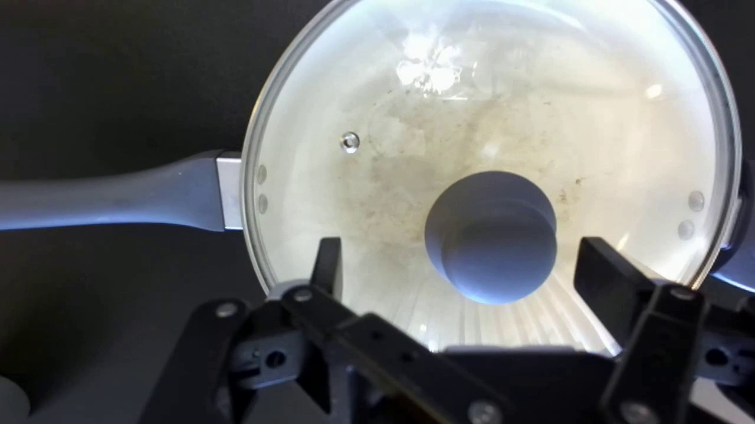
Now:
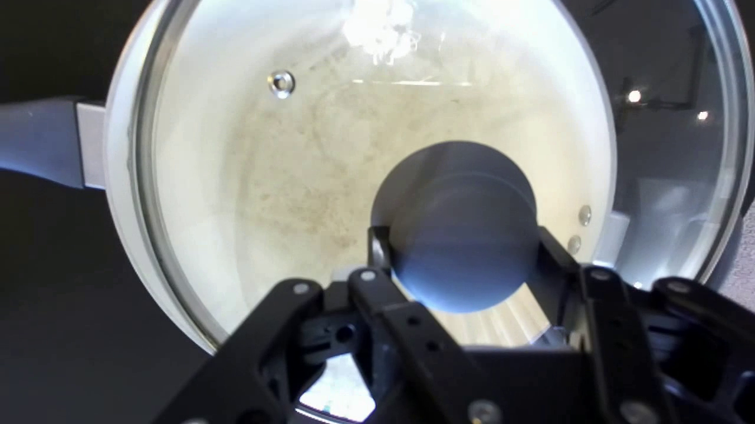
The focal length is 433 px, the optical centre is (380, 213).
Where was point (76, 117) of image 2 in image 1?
[216, 170]
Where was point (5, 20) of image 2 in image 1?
[128, 86]
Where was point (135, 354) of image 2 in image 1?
hidden
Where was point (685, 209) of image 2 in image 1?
out of view
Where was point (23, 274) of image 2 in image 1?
[157, 307]
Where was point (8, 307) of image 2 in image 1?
[146, 337]
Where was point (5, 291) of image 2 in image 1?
[142, 323]
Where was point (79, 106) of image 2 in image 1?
[218, 160]
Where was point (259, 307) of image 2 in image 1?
on the gripper
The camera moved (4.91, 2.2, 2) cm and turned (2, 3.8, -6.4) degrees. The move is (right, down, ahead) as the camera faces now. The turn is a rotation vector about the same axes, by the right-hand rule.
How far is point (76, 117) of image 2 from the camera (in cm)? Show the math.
Same point in image 1: (216, 170)
Lens distortion: small
Without the rotation = (216, 170) rotated by (-2, -3.8, 6.4) degrees = (188, 164)
Parallax in x = 188 − 76 = 112 px
Pixels from centre = 188 − 380 = -192 px
Depth = (focal length × move right − pixels from centre × move ahead) / parallax = (433 × 4.91 − (-192) × 2) / 112 = (2126.03 − (-384)) / 112 = 2510.03 / 112 = 22.4 cm
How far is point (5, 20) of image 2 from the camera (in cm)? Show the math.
Same point in image 1: (128, 86)
Lens distortion: small
Without the rotation = (128, 86) rotated by (-2, -3.8, 6.4) degrees = (107, 68)
Parallax in x = 107 − 5 = 102 px
Pixels from centre = 107 − 380 = -273 px
Depth = (focal length × move right − pixels from centre × move ahead) / parallax = (433 × 4.91 − (-273) × 2) / 102 = (2126.03 − (-546)) / 102 = 2672.03 / 102 = 26.2 cm
